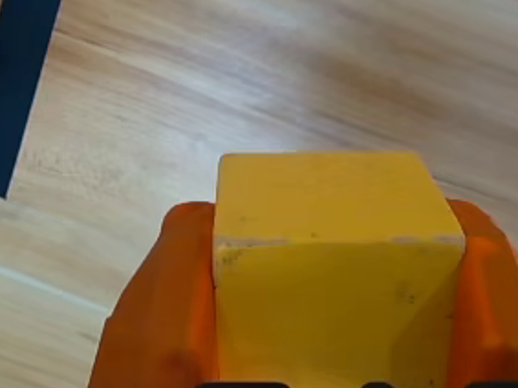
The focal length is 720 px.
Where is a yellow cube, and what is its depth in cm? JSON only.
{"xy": [339, 246], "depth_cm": 12.0}
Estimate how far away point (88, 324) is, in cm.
28.2
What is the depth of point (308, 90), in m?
0.248
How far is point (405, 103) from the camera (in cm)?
24.7
